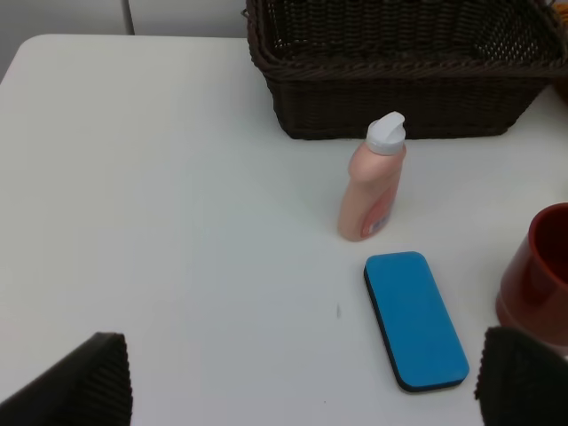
[request] For a vector drawn from the eraser at (416, 320) to the red cup at (541, 267) in image coordinates, does its horizontal component point right or left?
[reply] right
[request] Hand placement for shoving the red cup at (541, 267) toward the gripper: right or left side of it, from the camera's view?
[reply] right
[request] If the camera pans steadily, which direction, right or left, keeps the eraser at (416, 320) in view the longest?
[reply] right
